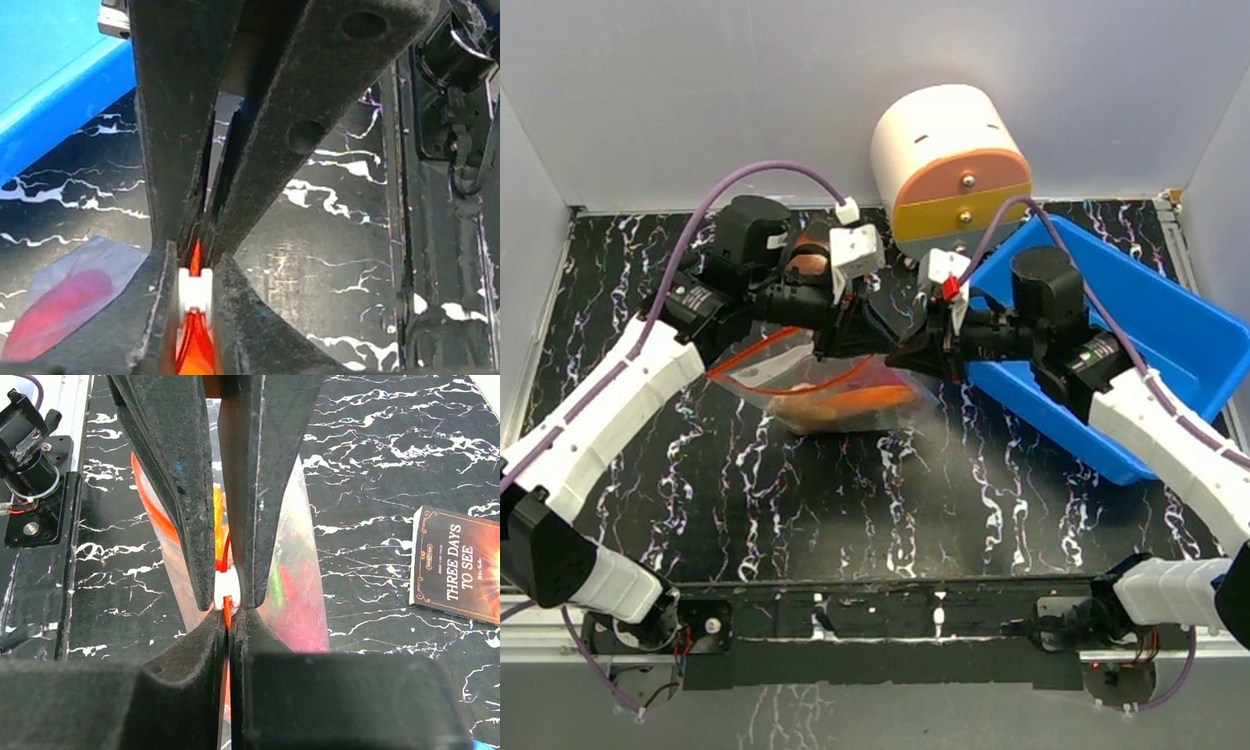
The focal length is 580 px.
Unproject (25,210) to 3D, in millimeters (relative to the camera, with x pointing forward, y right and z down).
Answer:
(433, -172, 18)

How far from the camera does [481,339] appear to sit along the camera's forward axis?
1.540ft

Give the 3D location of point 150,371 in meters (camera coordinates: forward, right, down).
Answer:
(0.085, -0.015, 0.027)

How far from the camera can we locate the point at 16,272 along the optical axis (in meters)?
0.415

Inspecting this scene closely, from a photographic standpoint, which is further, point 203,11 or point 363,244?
point 363,244

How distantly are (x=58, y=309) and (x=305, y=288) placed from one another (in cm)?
18.7

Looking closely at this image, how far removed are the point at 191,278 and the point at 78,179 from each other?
32.5cm

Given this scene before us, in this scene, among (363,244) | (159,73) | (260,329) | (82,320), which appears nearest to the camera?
(260,329)

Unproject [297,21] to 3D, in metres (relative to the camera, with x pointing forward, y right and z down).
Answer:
(0.107, 0.008, -0.030)

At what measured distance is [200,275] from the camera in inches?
6.10

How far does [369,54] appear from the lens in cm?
11.2

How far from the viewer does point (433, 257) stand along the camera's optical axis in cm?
48.9

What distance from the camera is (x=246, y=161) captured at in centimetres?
13.5

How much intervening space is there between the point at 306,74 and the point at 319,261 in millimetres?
361

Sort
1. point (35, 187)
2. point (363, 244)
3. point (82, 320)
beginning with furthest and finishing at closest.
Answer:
point (363, 244) > point (35, 187) > point (82, 320)

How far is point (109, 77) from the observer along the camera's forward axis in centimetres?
38.6

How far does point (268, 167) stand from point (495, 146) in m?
0.455

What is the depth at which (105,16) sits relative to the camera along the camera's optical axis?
0.177 metres

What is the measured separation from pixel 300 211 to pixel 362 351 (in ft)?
0.387

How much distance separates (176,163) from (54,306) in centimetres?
31.6

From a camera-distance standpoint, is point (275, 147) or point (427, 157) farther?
point (427, 157)

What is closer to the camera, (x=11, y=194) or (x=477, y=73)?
(x=11, y=194)

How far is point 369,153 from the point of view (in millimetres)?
511
